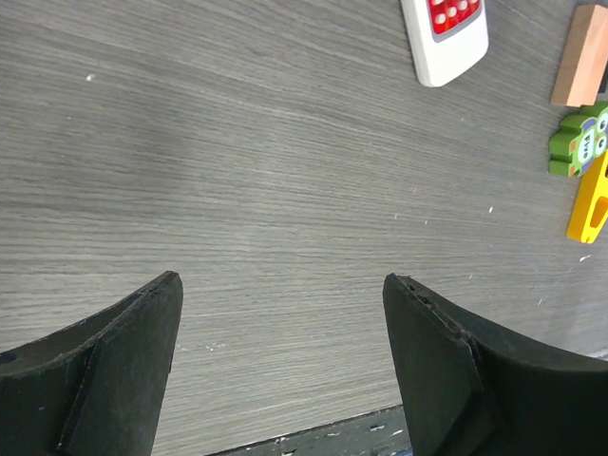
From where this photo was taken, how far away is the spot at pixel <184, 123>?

0.192m

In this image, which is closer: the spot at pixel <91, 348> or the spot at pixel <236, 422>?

the spot at pixel <91, 348>

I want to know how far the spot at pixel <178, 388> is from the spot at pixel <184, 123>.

0.151m

